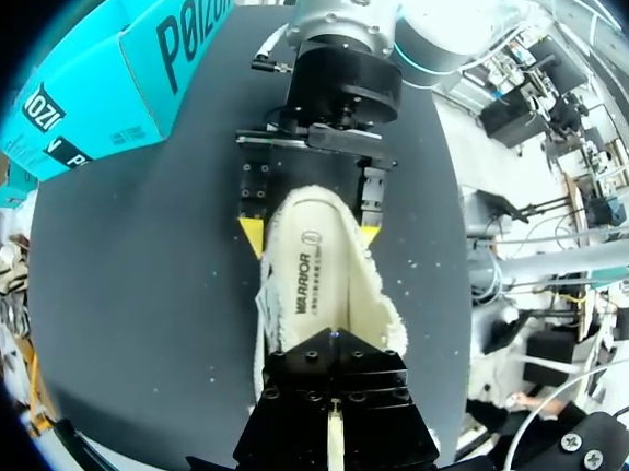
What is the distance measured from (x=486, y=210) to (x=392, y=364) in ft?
3.704

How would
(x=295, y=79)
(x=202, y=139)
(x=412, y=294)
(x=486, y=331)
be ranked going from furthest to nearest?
(x=486, y=331) > (x=412, y=294) > (x=202, y=139) > (x=295, y=79)

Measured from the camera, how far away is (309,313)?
0.608 ft

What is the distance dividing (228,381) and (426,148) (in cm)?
38.5

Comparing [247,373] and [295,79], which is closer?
[295,79]

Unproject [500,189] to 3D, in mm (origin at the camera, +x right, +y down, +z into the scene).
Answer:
(1598, -435, 1507)

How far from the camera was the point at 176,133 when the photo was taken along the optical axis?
21.3cm

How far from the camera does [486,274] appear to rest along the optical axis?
0.774 m

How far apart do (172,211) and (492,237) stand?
125.0cm

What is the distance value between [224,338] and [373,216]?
0.176 metres

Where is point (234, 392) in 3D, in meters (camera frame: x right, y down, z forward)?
(-0.081, 0.149, 0.176)

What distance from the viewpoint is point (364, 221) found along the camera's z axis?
0.651ft

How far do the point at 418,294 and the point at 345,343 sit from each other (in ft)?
0.622

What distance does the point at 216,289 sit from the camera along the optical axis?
0.641 feet

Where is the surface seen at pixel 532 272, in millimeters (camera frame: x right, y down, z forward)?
(849, 131, 597)

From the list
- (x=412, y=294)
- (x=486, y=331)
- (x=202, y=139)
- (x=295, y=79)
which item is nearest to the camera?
(x=295, y=79)

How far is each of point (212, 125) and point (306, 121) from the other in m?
0.136

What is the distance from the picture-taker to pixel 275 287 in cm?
17.0

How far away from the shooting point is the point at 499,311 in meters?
0.808

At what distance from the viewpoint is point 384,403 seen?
0.184 ft

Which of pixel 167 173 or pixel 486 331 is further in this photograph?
pixel 486 331

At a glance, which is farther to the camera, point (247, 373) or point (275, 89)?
point (275, 89)

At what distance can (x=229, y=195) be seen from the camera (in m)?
0.215
